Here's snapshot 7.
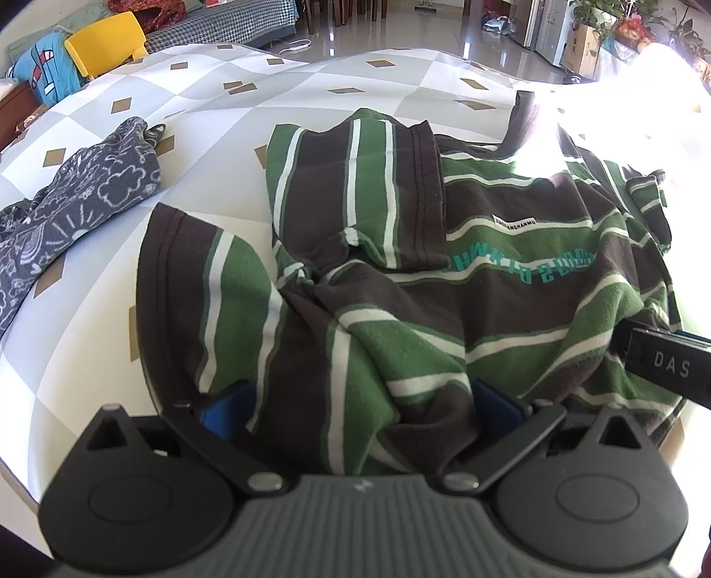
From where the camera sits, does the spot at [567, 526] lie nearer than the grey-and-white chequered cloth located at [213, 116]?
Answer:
yes
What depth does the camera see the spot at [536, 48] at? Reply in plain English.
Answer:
The spot at [536, 48] has a depth from the camera of 1801 mm.
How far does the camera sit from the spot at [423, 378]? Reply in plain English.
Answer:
Relative to the camera, the spot at [423, 378] sits at a depth of 123 mm.
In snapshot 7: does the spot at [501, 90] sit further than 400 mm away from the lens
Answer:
yes
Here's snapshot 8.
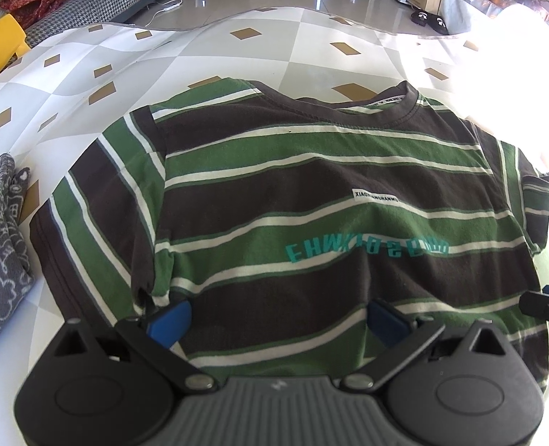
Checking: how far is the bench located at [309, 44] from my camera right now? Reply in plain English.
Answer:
The depth of the bench located at [309, 44] is 370 mm.
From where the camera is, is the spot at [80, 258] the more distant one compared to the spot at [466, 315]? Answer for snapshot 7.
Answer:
yes
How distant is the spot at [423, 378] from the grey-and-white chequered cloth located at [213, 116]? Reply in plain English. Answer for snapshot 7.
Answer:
The 3D distance between the grey-and-white chequered cloth located at [213, 116] and the spot at [423, 378] comes to 401 mm.
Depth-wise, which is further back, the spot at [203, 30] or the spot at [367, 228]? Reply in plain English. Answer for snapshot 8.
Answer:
As for the spot at [203, 30] and the spot at [367, 228], the farther away is the spot at [203, 30].
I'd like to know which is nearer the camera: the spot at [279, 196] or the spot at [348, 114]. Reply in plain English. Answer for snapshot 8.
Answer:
Between the spot at [348, 114] and the spot at [279, 196], the nearer to the camera turns out to be the spot at [279, 196].
